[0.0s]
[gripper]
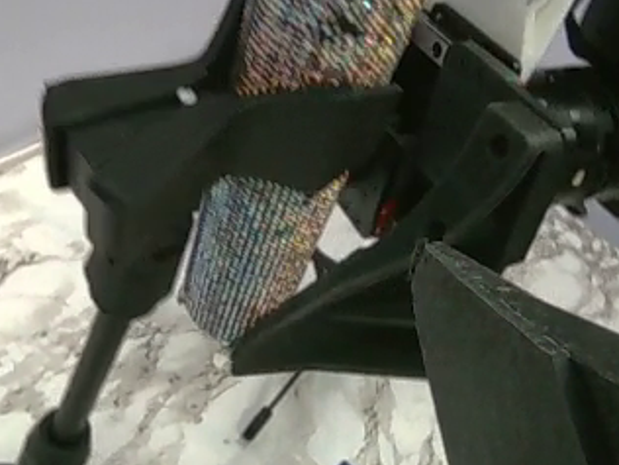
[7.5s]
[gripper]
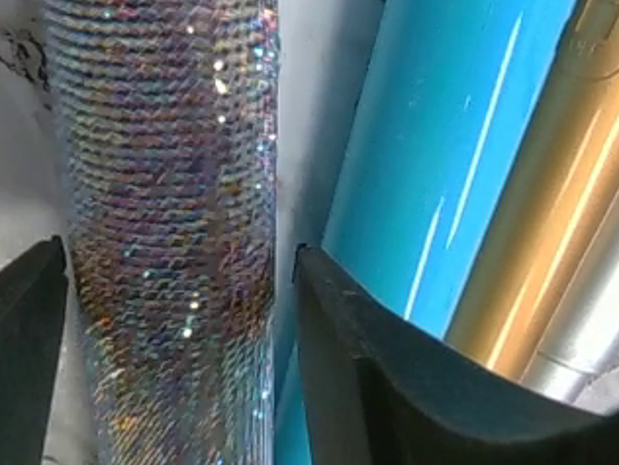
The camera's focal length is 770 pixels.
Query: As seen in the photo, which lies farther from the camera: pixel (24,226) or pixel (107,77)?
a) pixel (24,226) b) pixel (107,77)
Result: a)
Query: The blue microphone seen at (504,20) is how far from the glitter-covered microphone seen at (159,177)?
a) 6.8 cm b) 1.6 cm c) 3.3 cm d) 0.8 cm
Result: a)
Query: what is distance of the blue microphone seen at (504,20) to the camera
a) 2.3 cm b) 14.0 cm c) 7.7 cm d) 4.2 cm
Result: b)
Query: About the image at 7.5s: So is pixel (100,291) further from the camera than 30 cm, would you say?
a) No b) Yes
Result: a)
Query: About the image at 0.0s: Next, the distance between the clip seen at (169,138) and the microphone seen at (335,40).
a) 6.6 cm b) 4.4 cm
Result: b)
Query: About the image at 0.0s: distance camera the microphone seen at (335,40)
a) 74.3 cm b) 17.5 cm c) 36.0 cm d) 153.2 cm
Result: b)
